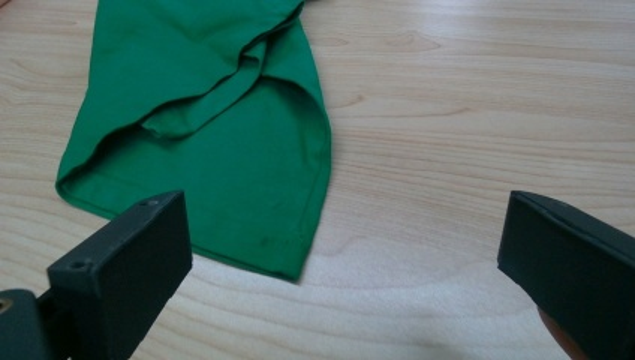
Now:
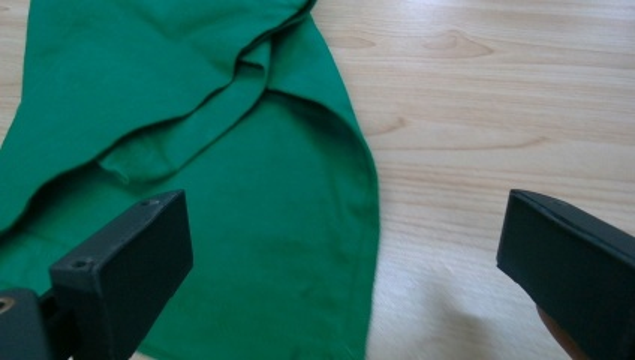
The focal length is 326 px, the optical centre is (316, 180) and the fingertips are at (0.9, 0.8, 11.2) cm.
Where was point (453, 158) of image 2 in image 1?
[394, 123]
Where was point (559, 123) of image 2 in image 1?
[481, 98]
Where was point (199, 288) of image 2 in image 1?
[204, 204]
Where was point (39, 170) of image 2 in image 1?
[101, 130]
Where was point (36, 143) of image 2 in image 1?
[99, 113]
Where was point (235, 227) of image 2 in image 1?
[232, 167]
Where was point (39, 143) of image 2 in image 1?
[101, 113]
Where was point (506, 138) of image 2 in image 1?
[438, 109]
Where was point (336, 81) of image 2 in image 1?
[311, 70]
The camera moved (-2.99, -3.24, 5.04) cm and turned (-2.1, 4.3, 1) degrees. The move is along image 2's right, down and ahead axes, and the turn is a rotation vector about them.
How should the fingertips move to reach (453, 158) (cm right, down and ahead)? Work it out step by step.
In image 1: (394, 123)
Lens distortion: small
With the camera's turn undone = (394, 123) rotated by (2.1, -4.3, -1) degrees = (368, 110)
Parallax in x = 368 - 453 = -85 px
Pixels from centre = 368 - 316 = 52 px
Depth = (focal length * move right - pixels from centre * move ahead) / parallax = (326 * (-2.99) - 52 * 5.04) / (-85) = (-974.74 - 262.08) / (-85) = -1236.82 / (-85) = 14.6 cm
Right of the camera = (x - centre x) * depth / focal length = (453 - 316) * 14.6 / 326 = 6.1 cm
Down from the camera = (y - centre y) * depth / focal length = (158 - 180) * 14.6 / 326 = -1.0 cm
From the fingertips = (right, down, depth) - fingertips = (6.1, -1.0, 14.6) - (0.9, 0.8, 11.2) = (5.2, -1.8, 3.4) cm
If I closed now, would that point be between the fingertips? no
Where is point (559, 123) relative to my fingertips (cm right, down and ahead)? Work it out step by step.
In image 1: (481, 98)
Lens distortion: small
With the camera's turn undone = (481, 98) rotated by (2.1, -4.3, -1) degrees = (451, 86)
Parallax in x = 451 - 559 = -108 px
Pixels from centre = 451 - 316 = 135 px
Depth = (focal length * move right - pixels from centre * move ahead) / parallax = (326 * (-2.99) - 135 * 5.04) / (-108) = (-974.74 - 680.4) / (-108) = -1655.14 / (-108) = 15.3 cm
Right of the camera = (x - centre x) * depth / focal length = (559 - 316) * 15.3 / 326 = 11.4 cm
Down from the camera = (y - centre y) * depth / focal length = (123 - 180) * 15.3 / 326 = -2.7 cm
From the fingertips = (right, down, depth) - fingertips = (11.4, -2.7, 15.3) - (0.9, 0.8, 11.2) = (10.5, -3.5, 4.1) cm
If I closed now, would that point be between the fingertips? no
